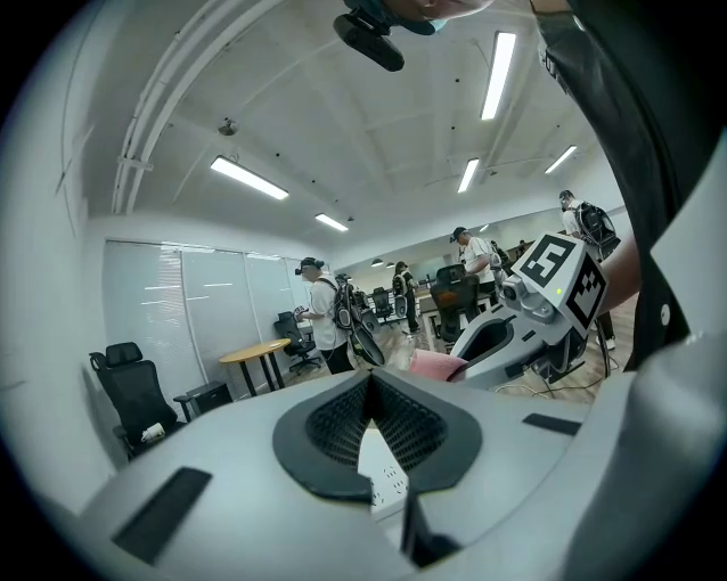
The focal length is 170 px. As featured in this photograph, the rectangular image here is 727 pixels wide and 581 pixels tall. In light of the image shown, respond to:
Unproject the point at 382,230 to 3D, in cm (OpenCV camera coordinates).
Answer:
(56.2, -179.6, 496.7)

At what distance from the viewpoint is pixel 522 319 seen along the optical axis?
0.489ft

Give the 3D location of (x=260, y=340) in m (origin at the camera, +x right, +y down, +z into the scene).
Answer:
(-1.825, 0.885, 2.739)

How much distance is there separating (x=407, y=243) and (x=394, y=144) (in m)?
2.669

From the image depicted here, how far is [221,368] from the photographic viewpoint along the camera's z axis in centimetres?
195.8

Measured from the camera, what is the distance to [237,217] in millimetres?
2763

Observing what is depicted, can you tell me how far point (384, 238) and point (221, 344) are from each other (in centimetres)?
462.9

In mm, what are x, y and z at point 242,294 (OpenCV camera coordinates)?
(-2096, 77, 2628)

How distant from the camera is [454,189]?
4436 mm

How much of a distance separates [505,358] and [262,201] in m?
4.115

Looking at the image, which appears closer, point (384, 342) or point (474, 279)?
point (474, 279)

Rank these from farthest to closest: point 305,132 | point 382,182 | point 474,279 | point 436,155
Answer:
point 382,182
point 436,155
point 305,132
point 474,279

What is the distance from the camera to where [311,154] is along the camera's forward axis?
103.69 inches

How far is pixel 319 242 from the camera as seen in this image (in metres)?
5.346

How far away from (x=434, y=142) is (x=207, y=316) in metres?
5.157

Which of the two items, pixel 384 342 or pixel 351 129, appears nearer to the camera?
pixel 351 129

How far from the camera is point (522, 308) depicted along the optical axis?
14.6 cm

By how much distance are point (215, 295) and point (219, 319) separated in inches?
14.61

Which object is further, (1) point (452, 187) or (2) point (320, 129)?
(1) point (452, 187)

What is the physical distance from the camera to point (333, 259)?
5.352 meters

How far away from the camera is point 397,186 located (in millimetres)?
4134

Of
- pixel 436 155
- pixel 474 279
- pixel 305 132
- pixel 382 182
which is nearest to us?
pixel 474 279

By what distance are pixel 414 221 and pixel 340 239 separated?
2.332 meters
